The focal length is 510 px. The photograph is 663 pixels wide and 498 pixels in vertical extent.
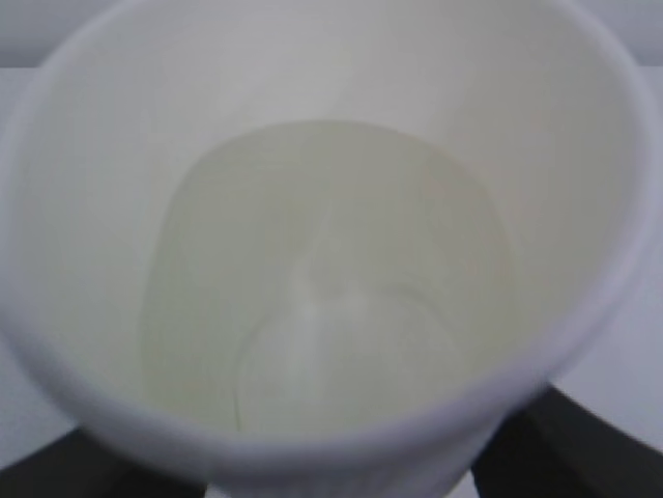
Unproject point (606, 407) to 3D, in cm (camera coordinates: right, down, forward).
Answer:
(9.7, 6.2, 18.2)

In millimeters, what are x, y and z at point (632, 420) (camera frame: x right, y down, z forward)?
(105, 66, 179)

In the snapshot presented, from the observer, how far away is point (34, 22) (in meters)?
0.306

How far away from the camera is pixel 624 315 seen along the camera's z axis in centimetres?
21.0

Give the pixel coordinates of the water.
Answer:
(332, 281)

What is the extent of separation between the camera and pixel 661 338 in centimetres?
20.3

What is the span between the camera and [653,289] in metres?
0.220

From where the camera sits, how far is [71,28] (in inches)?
12.28

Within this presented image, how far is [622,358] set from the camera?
19.6 centimetres

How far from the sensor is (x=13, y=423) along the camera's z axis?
0.546ft

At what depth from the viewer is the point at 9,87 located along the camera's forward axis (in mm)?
298
